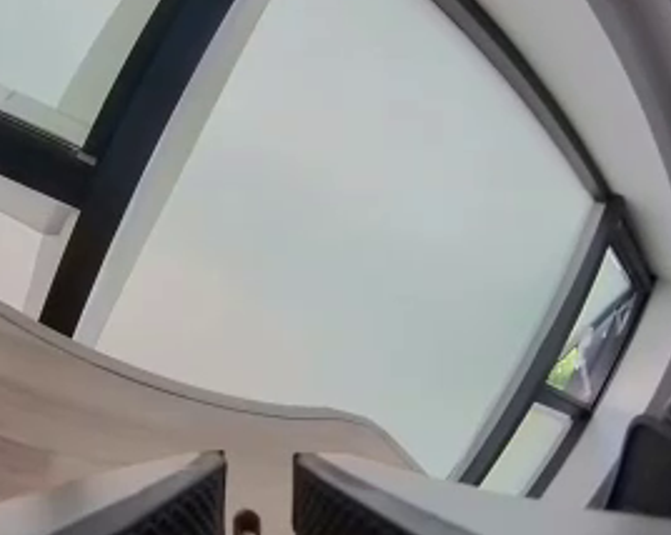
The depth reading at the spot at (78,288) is 59.8 cm.
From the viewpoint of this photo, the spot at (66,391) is 28.6 cm away.
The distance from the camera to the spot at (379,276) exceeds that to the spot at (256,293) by 16.1 cm.
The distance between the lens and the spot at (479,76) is 106.4 cm.
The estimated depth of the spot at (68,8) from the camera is 53.9 cm.
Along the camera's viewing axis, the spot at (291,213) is 88.4 cm out.
